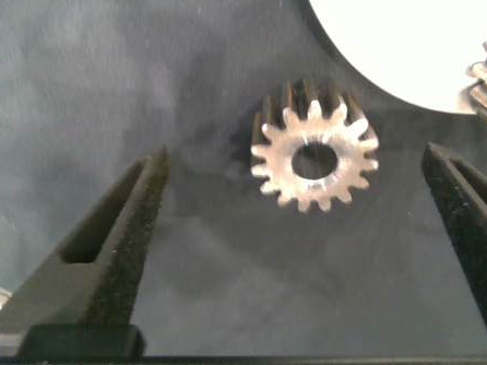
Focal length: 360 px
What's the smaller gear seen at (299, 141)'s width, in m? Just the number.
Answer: 0.038
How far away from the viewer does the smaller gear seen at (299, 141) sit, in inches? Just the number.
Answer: 4.2
